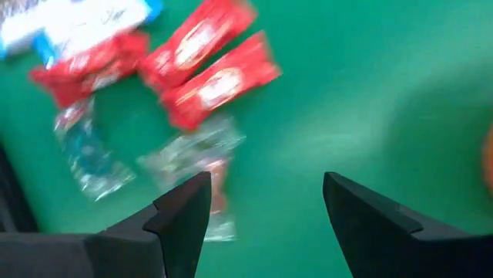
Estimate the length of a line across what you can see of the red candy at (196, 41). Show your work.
Actual size ≈ 3.0 cm
Endpoints: (182, 25), (208, 56)
Size in the image = √((208 − 182)² + (56 − 25)²) = 40 px
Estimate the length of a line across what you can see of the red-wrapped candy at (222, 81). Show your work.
Actual size ≈ 9.3 cm
Endpoints: (169, 115), (269, 53)
Size in the image = √((269 − 169)² + (115 − 53)²) = 118 px
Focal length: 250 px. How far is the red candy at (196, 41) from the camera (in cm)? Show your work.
Depth = focal length × actual size / size in the image = 250 × 3.0 / 40 = 18.8 cm
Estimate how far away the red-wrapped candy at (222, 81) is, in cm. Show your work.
Depth = focal length × actual size / size in the image = 250 × 9.3 / 118 = 19.7 cm
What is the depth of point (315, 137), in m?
0.207
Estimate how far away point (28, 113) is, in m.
0.190
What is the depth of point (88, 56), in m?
0.176
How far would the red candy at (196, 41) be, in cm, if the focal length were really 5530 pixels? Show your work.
Depth = focal length × actual size / size in the image = 5530 × 3.0 / 40 = 414.8 cm
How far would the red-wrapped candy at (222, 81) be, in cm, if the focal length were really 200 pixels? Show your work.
Depth = focal length × actual size / size in the image = 200 × 9.3 / 118 = 15.8 cm
